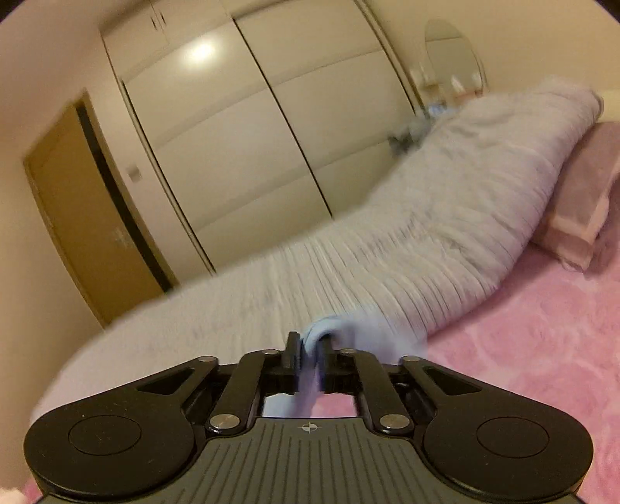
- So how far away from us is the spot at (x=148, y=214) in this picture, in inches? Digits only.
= 60.1
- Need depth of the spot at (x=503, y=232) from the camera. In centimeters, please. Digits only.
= 36.0
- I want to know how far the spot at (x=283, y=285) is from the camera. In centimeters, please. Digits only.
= 56.8
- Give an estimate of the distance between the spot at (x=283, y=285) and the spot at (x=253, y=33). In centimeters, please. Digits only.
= 162.0
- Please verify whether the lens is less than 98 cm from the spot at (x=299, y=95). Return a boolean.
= False
